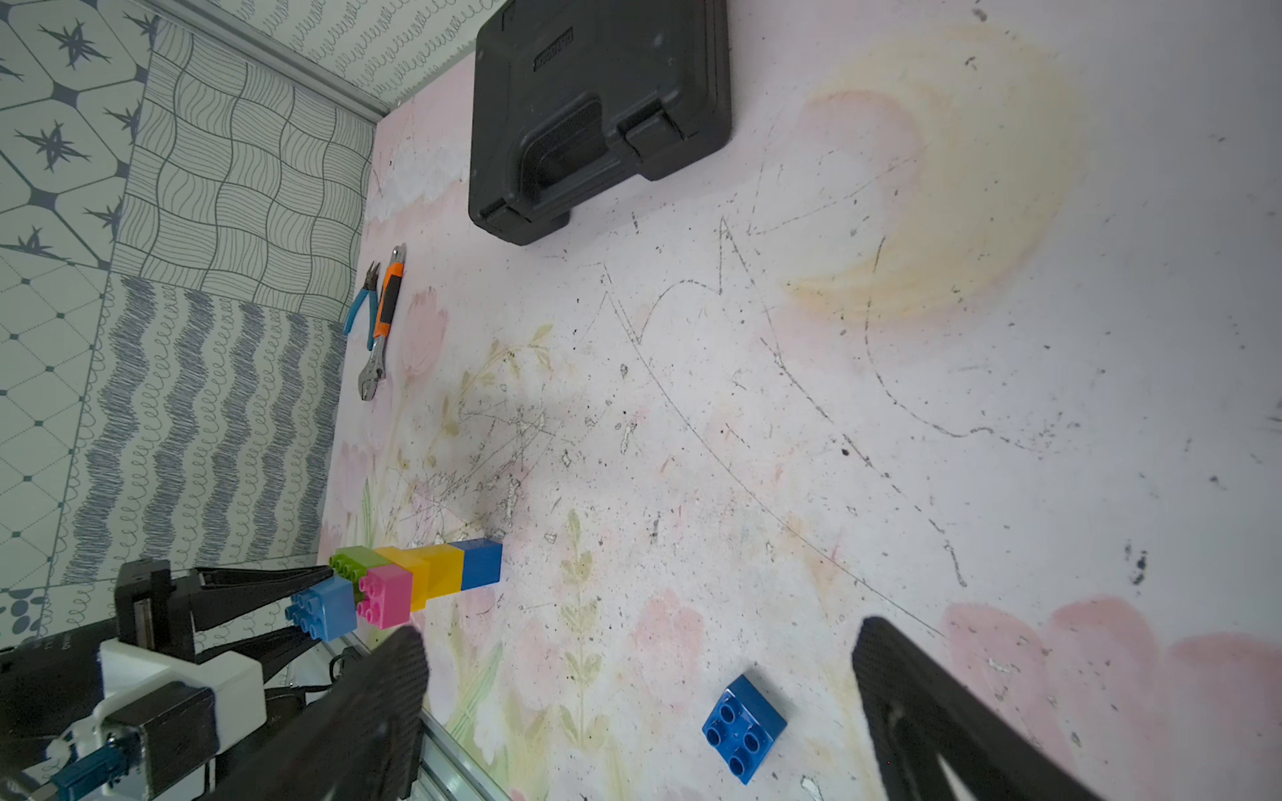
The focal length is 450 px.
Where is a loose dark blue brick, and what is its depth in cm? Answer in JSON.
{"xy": [743, 728], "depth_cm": 24.1}
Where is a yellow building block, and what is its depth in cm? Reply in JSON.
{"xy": [422, 579], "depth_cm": 33.6}
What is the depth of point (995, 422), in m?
0.204
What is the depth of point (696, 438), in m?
0.299
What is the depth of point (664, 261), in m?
0.332
